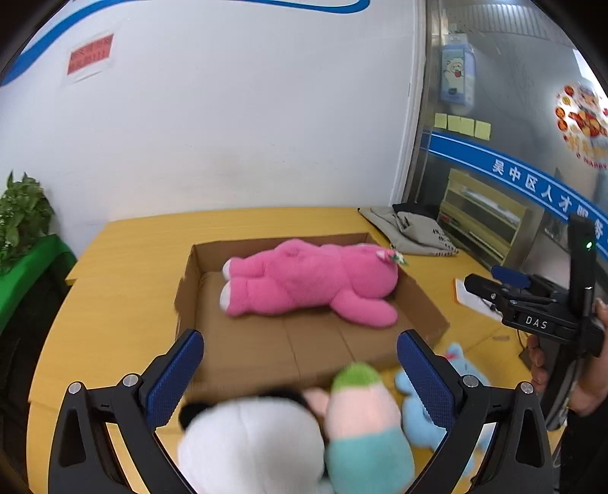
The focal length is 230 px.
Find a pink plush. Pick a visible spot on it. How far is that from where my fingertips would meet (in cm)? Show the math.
Where the fingertips would meet: pixel (299, 322), depth ≈ 13.1 cm
Pink plush: pixel (351, 278), depth ≈ 44.3 cm
Forward = object depth − fingertip depth = 44.3 − 13.1 = 31.2 cm
Right of the fingertips ≈ 10.0 cm
Down from the fingertips ≈ -0.1 cm
Straight-line distance = √(forward² + right² + down²) = √(31.2² + 10.0² + (-0.1)²) = 32.8 cm
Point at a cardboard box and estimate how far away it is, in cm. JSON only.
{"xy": [298, 349], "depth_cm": 38.4}
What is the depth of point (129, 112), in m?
0.537
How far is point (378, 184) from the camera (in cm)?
102.7
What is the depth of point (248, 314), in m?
0.436
